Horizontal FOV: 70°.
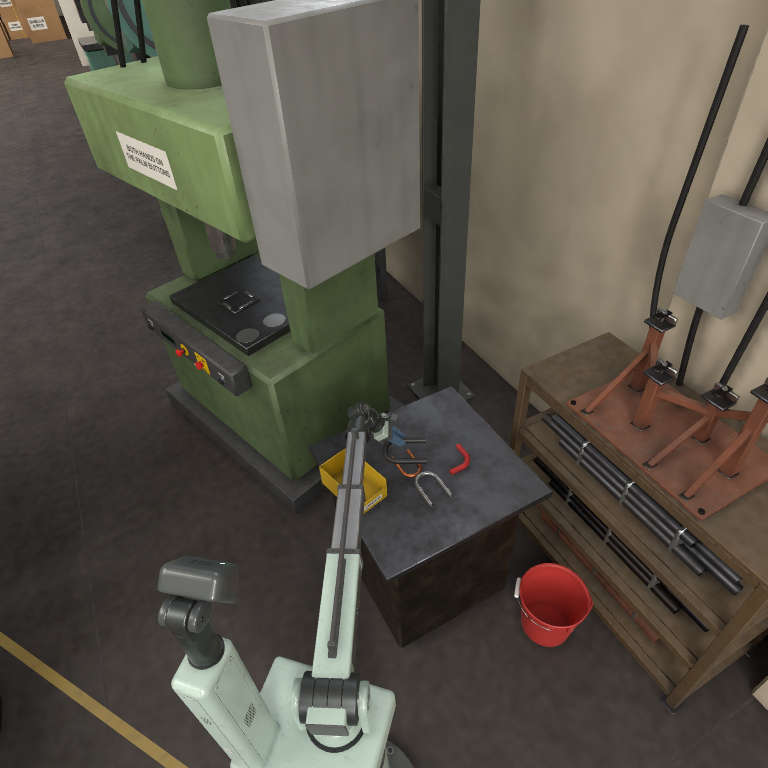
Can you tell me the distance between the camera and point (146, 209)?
589.4 cm

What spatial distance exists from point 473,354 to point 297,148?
2409mm

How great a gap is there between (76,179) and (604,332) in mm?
6599

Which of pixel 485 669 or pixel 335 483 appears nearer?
pixel 335 483

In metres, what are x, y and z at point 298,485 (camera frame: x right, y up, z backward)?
(-0.450, -0.535, -2.907)

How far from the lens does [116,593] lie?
263.4 centimetres

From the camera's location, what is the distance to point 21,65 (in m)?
11.65

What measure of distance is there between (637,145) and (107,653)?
305.4 cm

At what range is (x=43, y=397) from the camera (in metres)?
3.71

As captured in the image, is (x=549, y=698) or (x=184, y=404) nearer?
(x=549, y=698)

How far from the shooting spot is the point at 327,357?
2644 millimetres

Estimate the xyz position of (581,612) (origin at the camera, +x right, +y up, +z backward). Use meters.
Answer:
(0.816, -0.944, -2.280)

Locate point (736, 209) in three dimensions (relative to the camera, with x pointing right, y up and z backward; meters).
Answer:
(1.080, 0.535, -1.690)

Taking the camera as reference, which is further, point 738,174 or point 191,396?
point 191,396

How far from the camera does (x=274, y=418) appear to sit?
2615 millimetres

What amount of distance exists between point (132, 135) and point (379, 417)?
1.48 m

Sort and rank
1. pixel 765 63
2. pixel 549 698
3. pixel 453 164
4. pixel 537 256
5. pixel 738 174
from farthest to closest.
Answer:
pixel 537 256, pixel 453 164, pixel 549 698, pixel 738 174, pixel 765 63

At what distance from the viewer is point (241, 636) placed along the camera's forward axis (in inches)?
96.50

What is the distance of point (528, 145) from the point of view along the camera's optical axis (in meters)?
2.65

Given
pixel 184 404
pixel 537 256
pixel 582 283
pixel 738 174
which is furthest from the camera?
pixel 184 404

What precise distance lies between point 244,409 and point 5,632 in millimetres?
1460

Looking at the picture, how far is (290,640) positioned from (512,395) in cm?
194.2

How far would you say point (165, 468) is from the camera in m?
3.20
